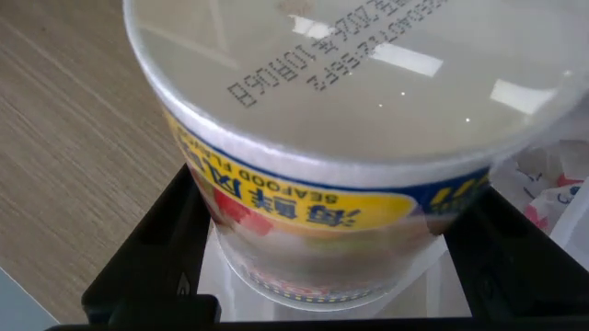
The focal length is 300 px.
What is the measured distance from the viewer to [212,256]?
20.2cm

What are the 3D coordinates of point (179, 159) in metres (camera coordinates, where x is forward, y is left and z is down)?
(0.218, 0.082, -0.004)

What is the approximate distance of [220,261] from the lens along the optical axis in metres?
0.201

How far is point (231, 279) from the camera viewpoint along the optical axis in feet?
0.653

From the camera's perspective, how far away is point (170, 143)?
8.69 inches

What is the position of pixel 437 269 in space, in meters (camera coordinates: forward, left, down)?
(0.183, -0.088, 0.064)

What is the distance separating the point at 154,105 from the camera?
22.7 centimetres

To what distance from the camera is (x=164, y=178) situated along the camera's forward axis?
21.4 cm

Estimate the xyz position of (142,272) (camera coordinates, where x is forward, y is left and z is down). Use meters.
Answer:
(0.070, 0.035, 0.025)

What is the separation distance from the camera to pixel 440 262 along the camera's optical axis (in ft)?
0.605

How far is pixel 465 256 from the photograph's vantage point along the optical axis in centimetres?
9.1

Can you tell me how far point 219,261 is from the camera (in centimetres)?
20.1
